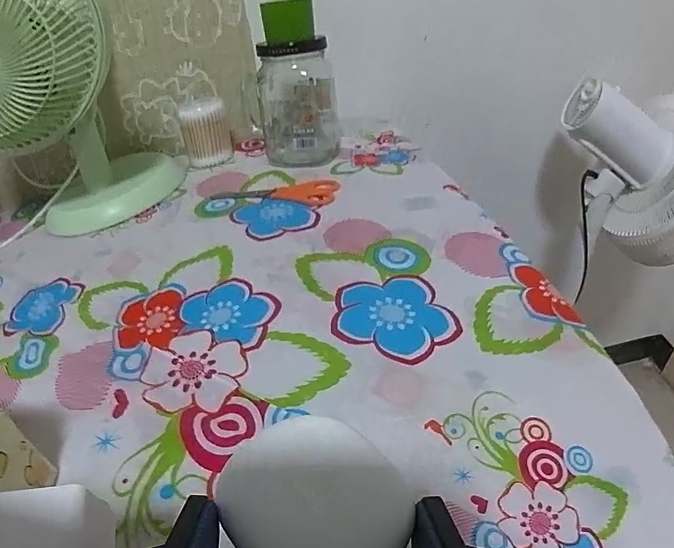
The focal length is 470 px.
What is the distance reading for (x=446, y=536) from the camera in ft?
0.29

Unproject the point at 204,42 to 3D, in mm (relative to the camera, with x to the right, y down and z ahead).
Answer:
(-159, -304, 535)

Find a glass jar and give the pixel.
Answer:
(300, 106)

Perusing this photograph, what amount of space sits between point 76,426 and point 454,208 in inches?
13.70

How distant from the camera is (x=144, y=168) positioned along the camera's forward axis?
20.21 inches

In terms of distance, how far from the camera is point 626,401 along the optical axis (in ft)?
0.76

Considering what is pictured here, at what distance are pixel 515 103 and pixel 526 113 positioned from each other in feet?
0.10

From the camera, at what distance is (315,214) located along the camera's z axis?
41.5 cm

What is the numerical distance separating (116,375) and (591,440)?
28.4 cm

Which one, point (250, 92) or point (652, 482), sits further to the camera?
point (250, 92)

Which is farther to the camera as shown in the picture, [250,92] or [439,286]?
[250,92]

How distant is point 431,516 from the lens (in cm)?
9.8

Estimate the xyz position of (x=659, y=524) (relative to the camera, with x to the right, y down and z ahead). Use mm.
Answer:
(164, 110, 168)

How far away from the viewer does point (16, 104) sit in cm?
32.4

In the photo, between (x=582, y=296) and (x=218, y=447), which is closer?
(x=218, y=447)

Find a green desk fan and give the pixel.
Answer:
[7,63]

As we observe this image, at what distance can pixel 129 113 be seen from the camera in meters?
0.56

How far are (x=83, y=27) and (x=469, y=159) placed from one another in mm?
567

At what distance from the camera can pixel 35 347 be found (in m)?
0.30
